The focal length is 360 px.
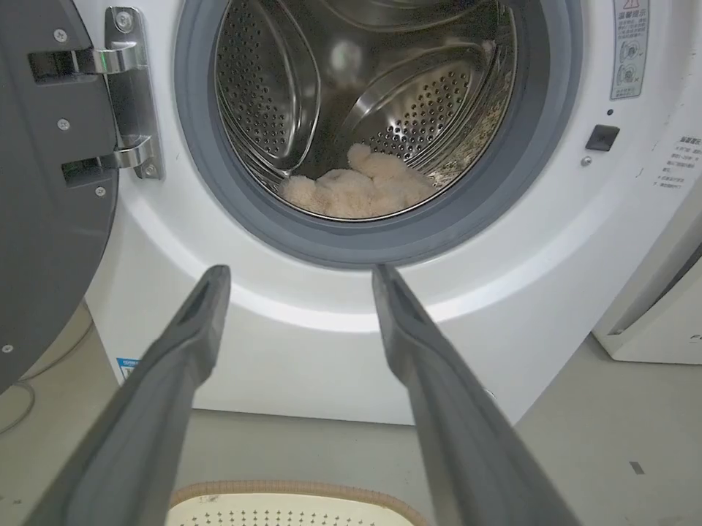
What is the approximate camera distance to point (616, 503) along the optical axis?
1.865ft

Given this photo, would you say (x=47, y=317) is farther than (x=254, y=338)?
No

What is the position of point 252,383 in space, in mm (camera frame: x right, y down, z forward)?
(-141, 171, 502)

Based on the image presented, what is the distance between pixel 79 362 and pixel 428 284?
623 mm

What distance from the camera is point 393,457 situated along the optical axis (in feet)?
1.846

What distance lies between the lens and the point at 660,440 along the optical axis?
2.214ft

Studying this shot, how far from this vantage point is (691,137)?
32.3cm

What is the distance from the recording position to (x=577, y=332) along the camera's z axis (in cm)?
46.4

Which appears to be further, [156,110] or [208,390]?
[208,390]

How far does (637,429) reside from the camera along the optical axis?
0.688 m

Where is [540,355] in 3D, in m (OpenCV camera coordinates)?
(0.238, 0.118, 0.487)

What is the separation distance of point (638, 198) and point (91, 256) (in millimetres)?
497

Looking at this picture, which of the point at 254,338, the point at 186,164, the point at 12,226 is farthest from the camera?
the point at 254,338

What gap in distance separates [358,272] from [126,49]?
302 mm

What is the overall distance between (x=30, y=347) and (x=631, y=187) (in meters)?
0.557

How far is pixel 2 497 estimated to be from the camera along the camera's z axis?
416 millimetres

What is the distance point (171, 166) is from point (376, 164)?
326mm

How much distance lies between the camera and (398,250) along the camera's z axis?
399 mm

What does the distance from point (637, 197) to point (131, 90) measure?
0.464 metres

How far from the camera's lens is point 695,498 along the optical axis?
0.591m

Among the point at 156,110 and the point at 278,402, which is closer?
the point at 156,110

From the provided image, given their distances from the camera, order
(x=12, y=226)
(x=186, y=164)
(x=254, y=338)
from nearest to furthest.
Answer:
(x=12, y=226), (x=186, y=164), (x=254, y=338)

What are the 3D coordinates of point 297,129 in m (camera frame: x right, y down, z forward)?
(-0.107, -0.262, 0.690)
